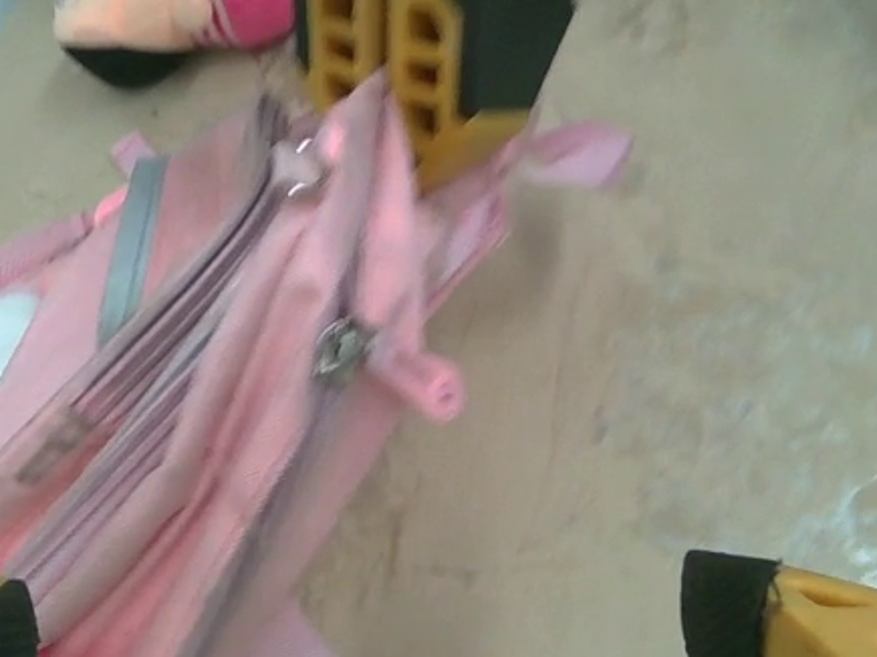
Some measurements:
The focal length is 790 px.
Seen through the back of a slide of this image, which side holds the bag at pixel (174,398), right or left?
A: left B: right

B: right

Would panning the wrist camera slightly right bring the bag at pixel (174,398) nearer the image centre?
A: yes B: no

B: no

